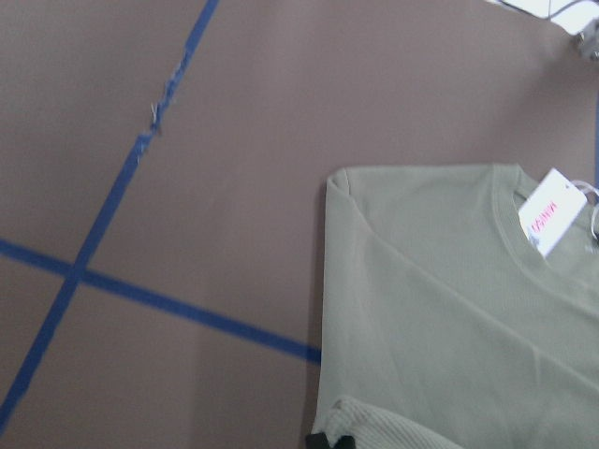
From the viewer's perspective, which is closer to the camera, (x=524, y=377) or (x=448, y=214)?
(x=524, y=377)

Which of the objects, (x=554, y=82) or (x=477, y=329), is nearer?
(x=477, y=329)

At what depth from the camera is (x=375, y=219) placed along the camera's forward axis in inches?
13.28

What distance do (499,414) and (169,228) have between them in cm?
25.1

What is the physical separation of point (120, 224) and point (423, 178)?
23.7 centimetres

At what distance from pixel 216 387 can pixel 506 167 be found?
304 mm

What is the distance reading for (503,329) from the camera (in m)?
0.315

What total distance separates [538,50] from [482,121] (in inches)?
5.42

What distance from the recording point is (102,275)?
0.269 meters

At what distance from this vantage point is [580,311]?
338 millimetres

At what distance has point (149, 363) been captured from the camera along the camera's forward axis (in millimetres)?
260

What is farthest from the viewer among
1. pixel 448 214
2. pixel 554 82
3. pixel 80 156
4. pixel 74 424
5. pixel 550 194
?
pixel 554 82

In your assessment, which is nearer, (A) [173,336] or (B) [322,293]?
(A) [173,336]

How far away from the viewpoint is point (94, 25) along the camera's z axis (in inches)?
13.18

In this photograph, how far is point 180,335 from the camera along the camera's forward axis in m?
0.270

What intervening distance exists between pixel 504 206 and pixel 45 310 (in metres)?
0.347

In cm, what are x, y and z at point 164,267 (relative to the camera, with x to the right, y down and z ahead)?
(-8.7, 2.6, 28.0)

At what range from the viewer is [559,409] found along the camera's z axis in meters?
0.296

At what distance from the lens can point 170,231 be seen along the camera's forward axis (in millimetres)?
290

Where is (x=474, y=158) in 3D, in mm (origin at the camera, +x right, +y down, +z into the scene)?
(154, -60, 383)

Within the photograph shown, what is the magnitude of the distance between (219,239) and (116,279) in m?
0.069

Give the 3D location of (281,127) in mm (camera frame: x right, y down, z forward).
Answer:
(-15, -79, 347)

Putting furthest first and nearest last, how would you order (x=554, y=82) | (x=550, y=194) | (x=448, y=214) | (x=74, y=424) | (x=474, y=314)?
(x=554, y=82)
(x=550, y=194)
(x=448, y=214)
(x=474, y=314)
(x=74, y=424)
